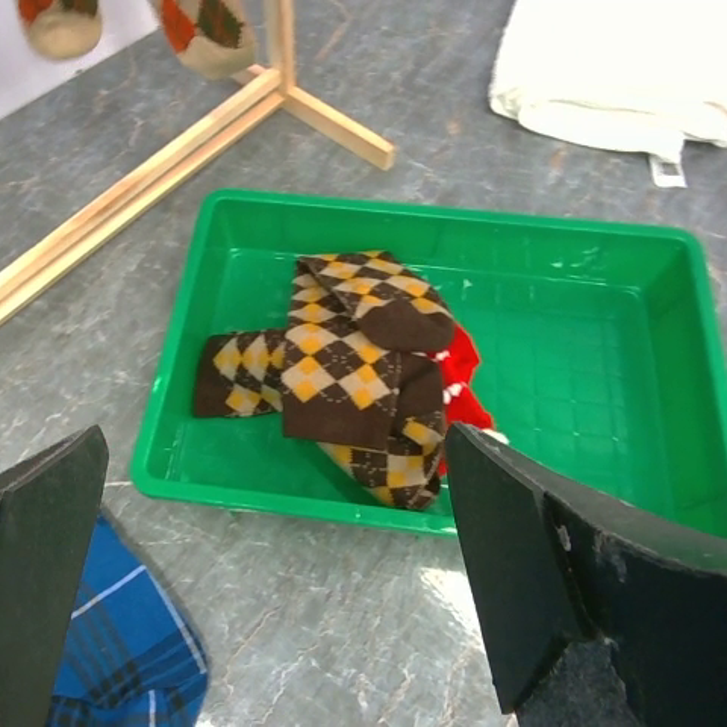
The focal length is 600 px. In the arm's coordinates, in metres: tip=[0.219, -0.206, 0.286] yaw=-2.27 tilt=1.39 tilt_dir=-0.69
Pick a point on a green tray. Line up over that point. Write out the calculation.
Green tray: at (600, 377)
Spot straight below the gripper: (307, 596)
Error right in the image ≈ 0.225 m
Error up in the image ≈ 0.152 m
Image right, in the arm's axes = (cos(yaw), sin(yaw)) = (cos(-2.27), sin(-2.27)) = (-0.644, -0.765)
Image up, in the arm's axes = (-sin(yaw), cos(yaw)) = (0.765, -0.644)
Move = error right × image right + error up × image up = 0.225 × (-0.644, -0.765) + 0.152 × (0.765, -0.644) = (-0.029, -0.270) m
Target = tip + move = (0.219, -0.206) + (-0.029, -0.270) = (0.190, -0.476) m
Distance to move = √((-0.029)² + (-0.270)²) = 0.272 m
Lined up before moving (within 0.02 m)? 0.272 ≥ 0.02, so no
